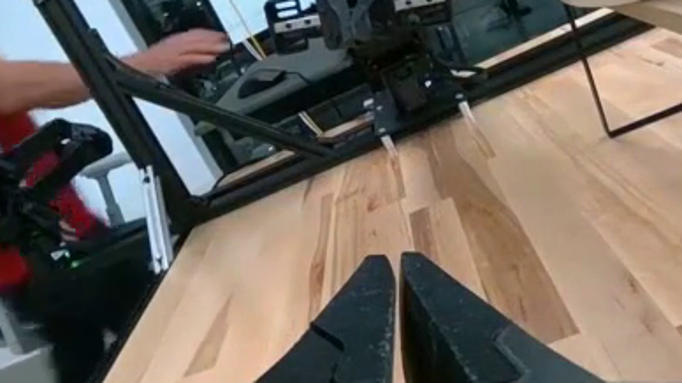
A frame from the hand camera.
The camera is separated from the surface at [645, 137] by 0.48 metres.
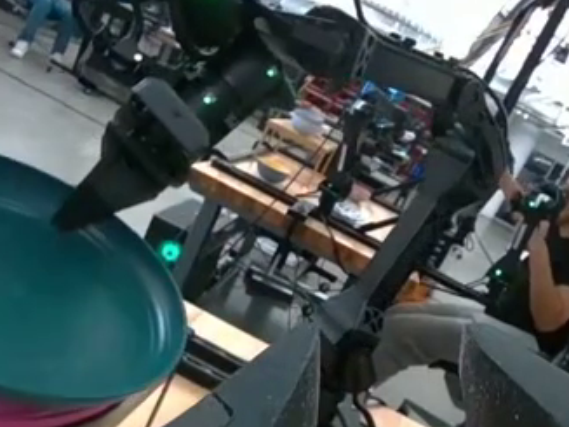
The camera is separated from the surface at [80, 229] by 0.46 metres.
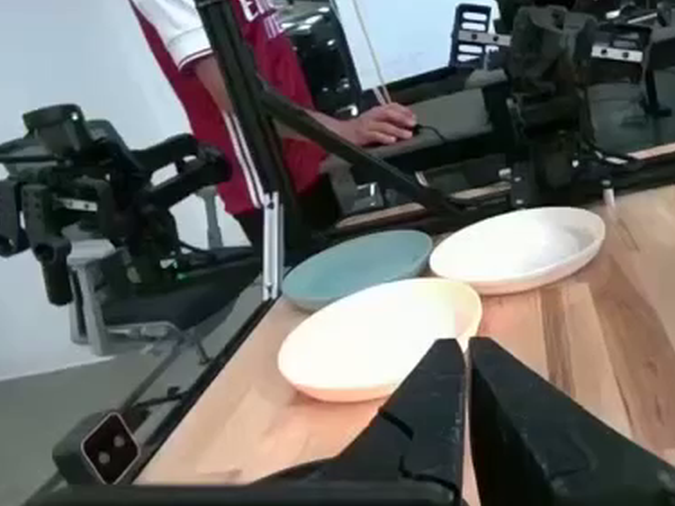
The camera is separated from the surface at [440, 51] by 3.15 metres.
